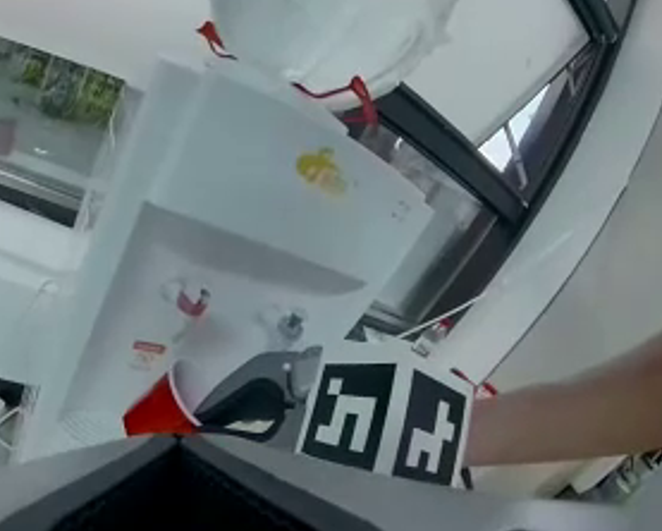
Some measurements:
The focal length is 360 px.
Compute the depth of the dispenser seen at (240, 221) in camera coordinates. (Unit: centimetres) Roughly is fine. 27 centimetres
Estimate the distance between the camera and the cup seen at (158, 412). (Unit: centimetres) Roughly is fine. 27 centimetres
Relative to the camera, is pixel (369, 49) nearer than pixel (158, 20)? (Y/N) Y
